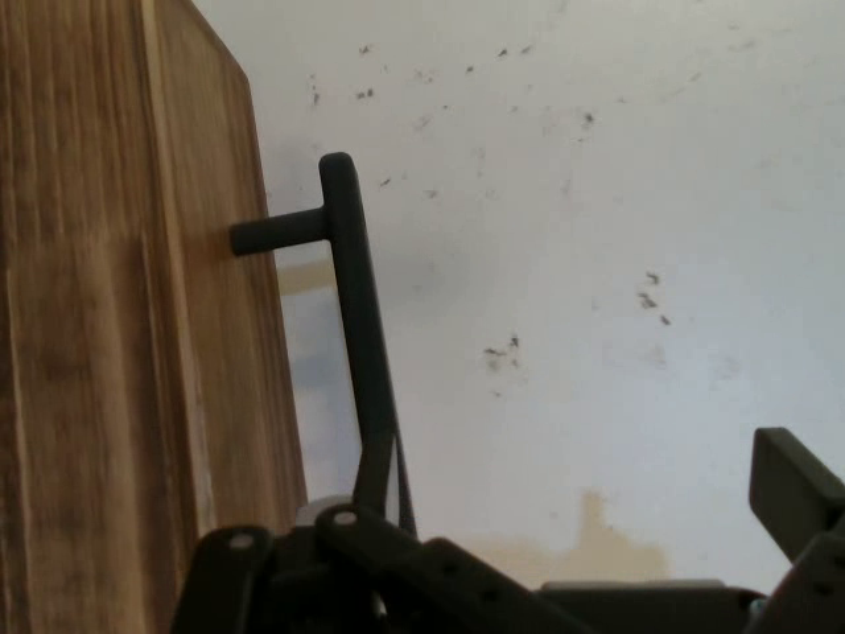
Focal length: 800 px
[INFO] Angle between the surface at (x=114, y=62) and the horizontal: 23°
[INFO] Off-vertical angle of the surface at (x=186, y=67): 2°
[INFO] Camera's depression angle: 76°
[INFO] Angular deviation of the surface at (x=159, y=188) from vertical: 32°
